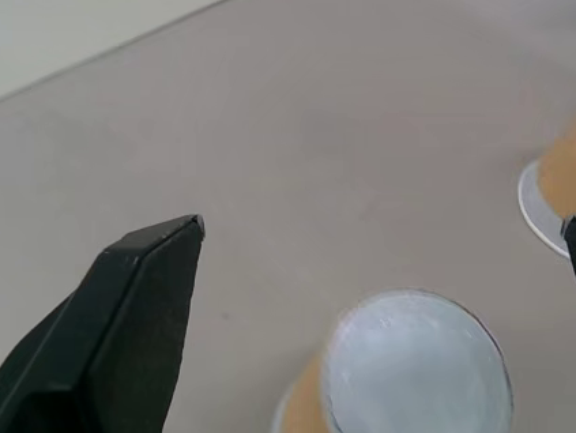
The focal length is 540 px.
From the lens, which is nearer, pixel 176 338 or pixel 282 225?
pixel 176 338

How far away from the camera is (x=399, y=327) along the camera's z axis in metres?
0.134

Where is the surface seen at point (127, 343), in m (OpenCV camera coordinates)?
(-0.020, 0.016, 0.070)

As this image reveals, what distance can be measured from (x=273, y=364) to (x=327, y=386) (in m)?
0.088

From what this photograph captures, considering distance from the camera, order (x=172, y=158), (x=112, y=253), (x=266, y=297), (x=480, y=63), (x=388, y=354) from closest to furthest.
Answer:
(x=112, y=253)
(x=388, y=354)
(x=266, y=297)
(x=172, y=158)
(x=480, y=63)

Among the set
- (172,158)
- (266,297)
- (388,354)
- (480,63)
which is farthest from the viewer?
(480,63)

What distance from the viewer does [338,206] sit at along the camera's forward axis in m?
0.259

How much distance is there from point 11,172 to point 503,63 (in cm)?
28.4

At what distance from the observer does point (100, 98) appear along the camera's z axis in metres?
0.289

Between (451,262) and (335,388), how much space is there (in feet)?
0.449

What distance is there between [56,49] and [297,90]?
13.6cm

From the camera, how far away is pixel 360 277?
0.237 meters

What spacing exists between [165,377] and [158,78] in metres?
0.244

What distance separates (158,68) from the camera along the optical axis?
0.304 meters

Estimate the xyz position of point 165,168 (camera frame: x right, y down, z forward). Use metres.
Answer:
(-0.058, -0.024, 0.265)

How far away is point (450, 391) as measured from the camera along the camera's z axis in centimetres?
12.6

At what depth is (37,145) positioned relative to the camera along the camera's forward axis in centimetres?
26.8

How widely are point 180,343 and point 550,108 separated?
0.959 ft

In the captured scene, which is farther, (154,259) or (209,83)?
(209,83)

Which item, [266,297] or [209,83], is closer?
[266,297]

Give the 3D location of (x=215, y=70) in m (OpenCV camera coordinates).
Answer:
(-0.040, -0.083, 0.306)

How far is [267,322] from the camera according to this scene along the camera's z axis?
22.3cm

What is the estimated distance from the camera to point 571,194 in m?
0.239
